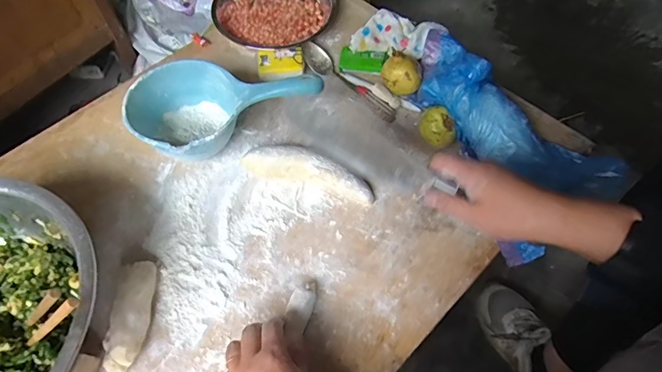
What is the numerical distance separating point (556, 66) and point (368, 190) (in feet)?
2.872

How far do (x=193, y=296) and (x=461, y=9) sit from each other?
113.6 cm

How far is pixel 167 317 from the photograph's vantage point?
0.502 meters

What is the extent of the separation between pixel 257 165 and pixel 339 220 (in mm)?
135

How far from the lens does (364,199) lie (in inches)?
22.47

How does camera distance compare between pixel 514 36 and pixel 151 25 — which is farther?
pixel 514 36

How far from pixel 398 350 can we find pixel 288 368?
143 mm

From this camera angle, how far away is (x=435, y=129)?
1.909 feet

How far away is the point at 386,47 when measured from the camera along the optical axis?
2.269 ft

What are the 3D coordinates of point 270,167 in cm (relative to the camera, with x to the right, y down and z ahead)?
(-8.3, -2.5, 58.6)

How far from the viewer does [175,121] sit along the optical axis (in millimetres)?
628

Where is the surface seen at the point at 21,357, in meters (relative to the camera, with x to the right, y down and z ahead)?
(-0.311, 0.173, 0.428)

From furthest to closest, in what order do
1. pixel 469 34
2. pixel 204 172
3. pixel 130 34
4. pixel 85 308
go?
pixel 469 34 → pixel 130 34 → pixel 204 172 → pixel 85 308

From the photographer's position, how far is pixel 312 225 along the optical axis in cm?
56.2

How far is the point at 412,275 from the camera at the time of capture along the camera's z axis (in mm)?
525

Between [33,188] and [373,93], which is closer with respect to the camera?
[33,188]

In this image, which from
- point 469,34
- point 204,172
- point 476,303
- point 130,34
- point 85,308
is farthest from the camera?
point 469,34

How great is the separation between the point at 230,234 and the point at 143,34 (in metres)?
0.714

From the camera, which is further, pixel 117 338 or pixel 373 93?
pixel 373 93

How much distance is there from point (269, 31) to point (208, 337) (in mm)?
504

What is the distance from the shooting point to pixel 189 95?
645mm

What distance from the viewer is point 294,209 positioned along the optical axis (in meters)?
0.573

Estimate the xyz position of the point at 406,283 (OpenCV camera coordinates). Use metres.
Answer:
(0.092, 0.119, 0.520)
